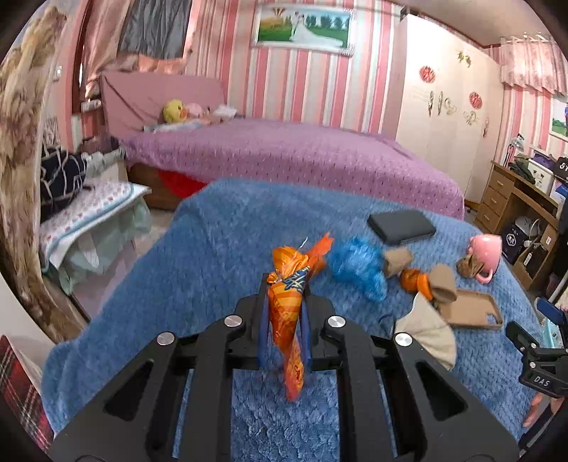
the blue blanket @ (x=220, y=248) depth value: 294 mm.
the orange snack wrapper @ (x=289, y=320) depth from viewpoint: 95 mm.
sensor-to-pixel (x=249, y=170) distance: 1015 mm.
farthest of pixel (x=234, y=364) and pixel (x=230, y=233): Pixel (x=230, y=233).
